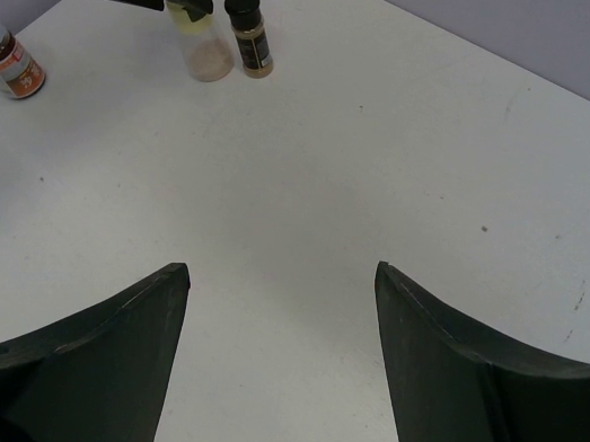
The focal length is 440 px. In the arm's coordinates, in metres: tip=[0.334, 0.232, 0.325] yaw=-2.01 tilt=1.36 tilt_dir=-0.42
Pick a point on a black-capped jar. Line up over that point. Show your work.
Black-capped jar: pixel (243, 2)
Spot straight below the gripper: (323, 387)
Offset right in the picture ~ -0.078 m
Offset up in the picture ~ 0.393 m
Picture right, in the arm's axes = (cos(yaw), sin(yaw)) = (cos(-2.01), sin(-2.01)) = (-0.425, -0.905)
Picture up, in the arm's axes = (-sin(yaw), cos(yaw)) = (0.905, -0.425)
Move = offset right * picture right + offset up * picture up = -0.078 * (-0.425, -0.905) + 0.393 * (0.905, -0.425) = (0.389, -0.096) m
Target = tip + move = (0.334, 0.232) + (0.389, -0.096) = (0.723, 0.136) m
Distance to move = sqrt(0.389**2 + (-0.096)**2) = 0.401 m
Lined up to begin with (within 0.02 m)? 0.401 >= 0.02, so no
